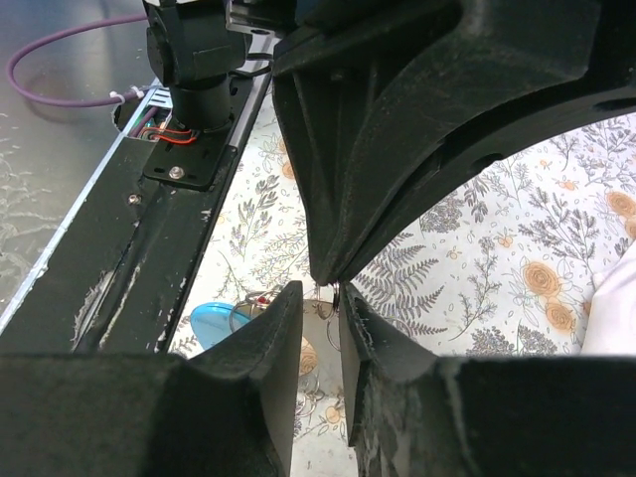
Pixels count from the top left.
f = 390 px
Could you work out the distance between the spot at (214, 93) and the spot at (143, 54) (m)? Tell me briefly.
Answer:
~0.189 m
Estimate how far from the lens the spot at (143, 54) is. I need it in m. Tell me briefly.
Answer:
Roughly 0.505 m from the viewpoint.
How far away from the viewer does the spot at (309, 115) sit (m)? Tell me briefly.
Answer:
Its depth is about 0.118 m.
